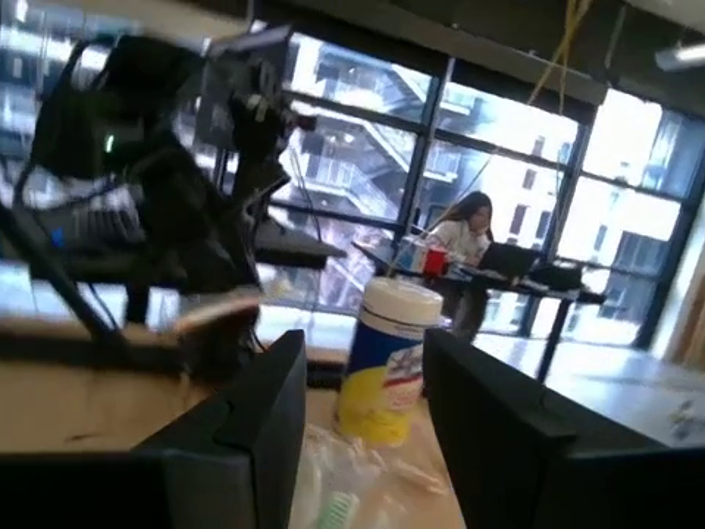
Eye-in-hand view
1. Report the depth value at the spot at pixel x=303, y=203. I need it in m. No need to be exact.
Approximately 3.70 m.
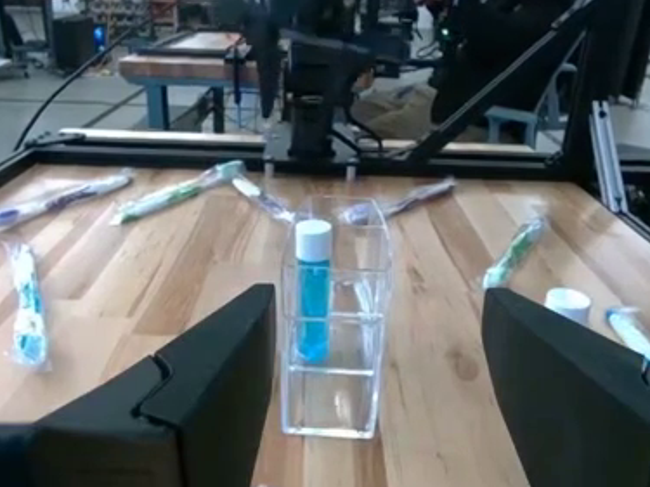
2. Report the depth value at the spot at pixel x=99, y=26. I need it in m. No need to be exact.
Approximately 4.62 m.
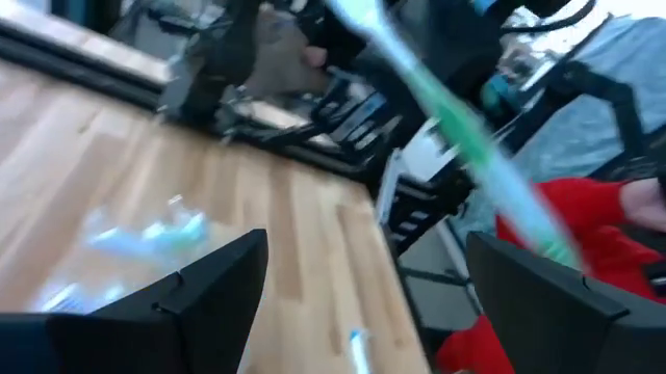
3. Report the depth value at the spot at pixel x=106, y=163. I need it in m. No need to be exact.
Approximately 0.43 m.
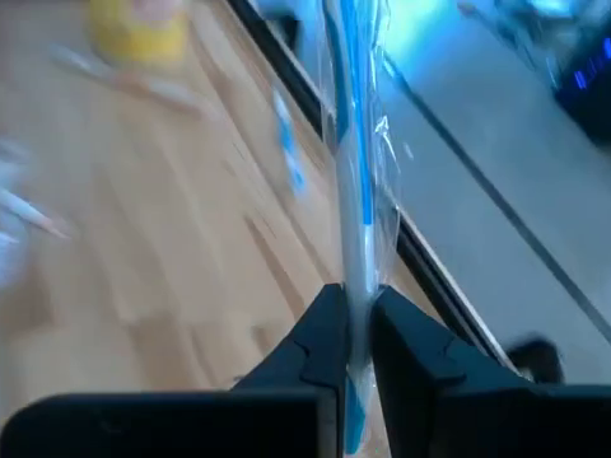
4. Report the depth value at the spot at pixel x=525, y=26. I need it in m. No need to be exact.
Approximately 2.93 m.
